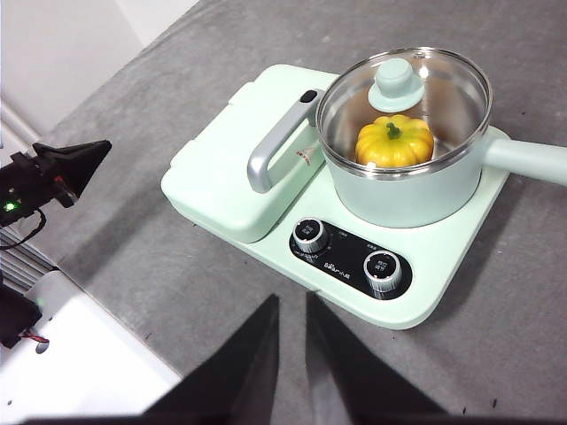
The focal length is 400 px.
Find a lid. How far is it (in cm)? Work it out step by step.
Pixel: (434, 86)
Edges: (320, 131), (491, 93)
Apparent size = √((491 - 320)² + (131 - 93)²) = 175 px
Physical size ≈ 15.4 cm
Depth = focal length · physical size / apparent size = 400 · 15.4 / 175 = 35.2 cm
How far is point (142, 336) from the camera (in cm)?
48.0
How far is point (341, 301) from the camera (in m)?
0.376
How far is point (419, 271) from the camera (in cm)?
37.1
